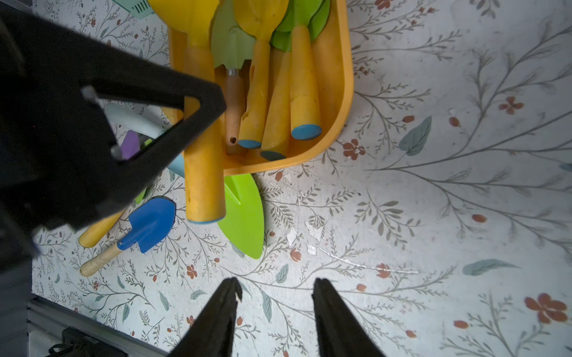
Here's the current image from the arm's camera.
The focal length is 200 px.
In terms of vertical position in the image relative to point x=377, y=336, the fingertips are further up.
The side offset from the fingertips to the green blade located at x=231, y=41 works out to 5.5 centimeters to the left.
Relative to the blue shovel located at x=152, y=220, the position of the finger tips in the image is lower.
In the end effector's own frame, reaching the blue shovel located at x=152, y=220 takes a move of 19.0 centimeters to the left, 10.4 centimeters down and 17.8 centimeters forward.
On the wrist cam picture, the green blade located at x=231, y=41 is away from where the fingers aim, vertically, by 11.3 centimeters up.
